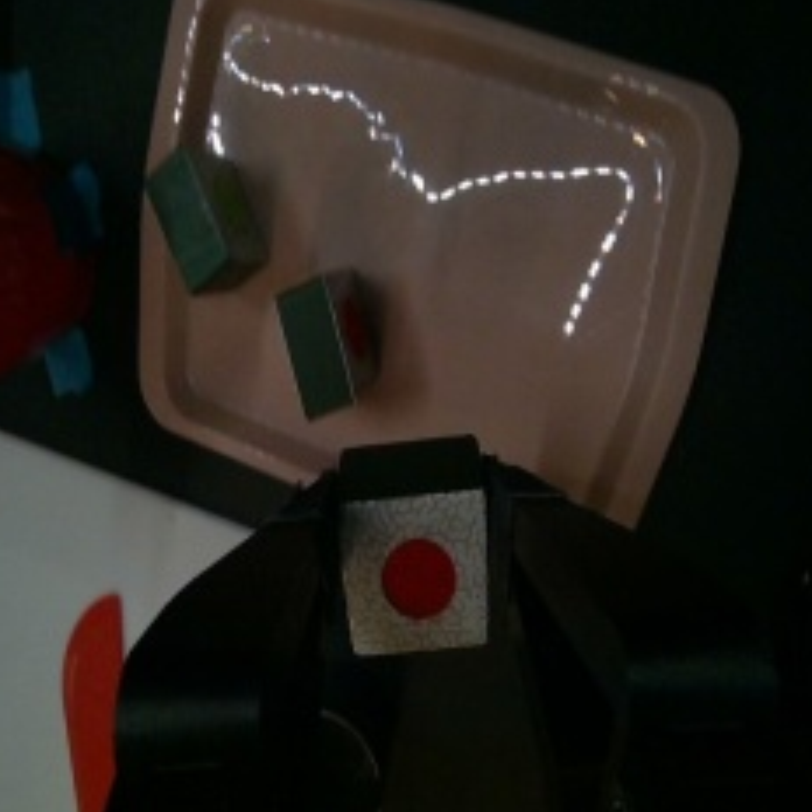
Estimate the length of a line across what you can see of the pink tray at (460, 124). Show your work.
Physical size ≈ 20.7 cm
Edge pixels: (143, 202), (713, 297)
Apparent size = √((713 - 143)² + (297 - 202)²) = 578 px
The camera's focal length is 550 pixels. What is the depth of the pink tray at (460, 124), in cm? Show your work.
Distance = focal length · physical size / apparent size = 550 · 20.7 / 578 = 19.7 cm
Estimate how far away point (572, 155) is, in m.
0.20
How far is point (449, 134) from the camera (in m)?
0.21
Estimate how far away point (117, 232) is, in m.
0.24
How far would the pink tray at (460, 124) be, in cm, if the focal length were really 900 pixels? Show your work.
Distance = focal length · physical size / apparent size = 900 · 20.7 / 578 = 32.2 cm
